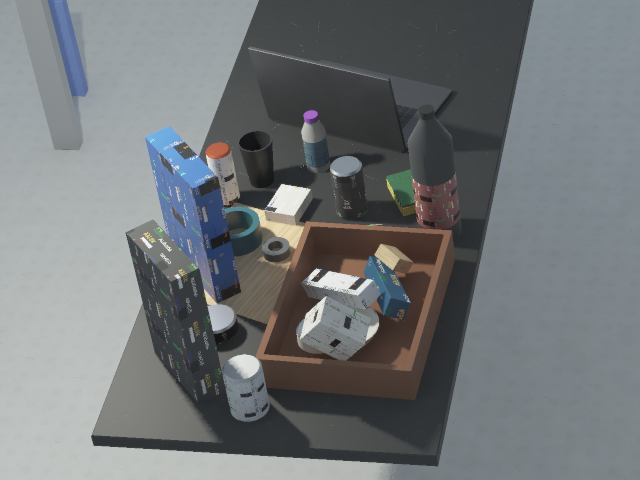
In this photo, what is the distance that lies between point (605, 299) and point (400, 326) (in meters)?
1.471

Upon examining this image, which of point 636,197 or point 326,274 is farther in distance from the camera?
point 636,197

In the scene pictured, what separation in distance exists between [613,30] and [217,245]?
8.416ft

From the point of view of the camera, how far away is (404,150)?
14.039 feet

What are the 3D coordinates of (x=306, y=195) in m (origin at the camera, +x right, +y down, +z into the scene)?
(-0.028, -0.093, 4.175)

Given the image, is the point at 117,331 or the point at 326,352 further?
the point at 117,331

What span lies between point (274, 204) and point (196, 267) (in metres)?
0.590

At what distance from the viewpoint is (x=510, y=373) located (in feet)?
16.575

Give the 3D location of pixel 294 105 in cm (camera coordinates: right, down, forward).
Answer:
(-5.5, -29.3, 435.2)

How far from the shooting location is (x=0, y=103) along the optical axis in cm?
624.3

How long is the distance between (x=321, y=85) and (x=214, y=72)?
6.602 feet

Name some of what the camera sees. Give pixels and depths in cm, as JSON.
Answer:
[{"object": "box", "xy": [194, 211], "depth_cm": 385.5}]

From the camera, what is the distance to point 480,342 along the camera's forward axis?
5152 mm

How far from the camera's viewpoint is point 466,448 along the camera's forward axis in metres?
4.874

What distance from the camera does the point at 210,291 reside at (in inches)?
157.28

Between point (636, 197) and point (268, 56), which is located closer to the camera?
point (268, 56)

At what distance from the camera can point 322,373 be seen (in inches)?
146.77

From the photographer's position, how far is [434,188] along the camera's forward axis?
3.950m
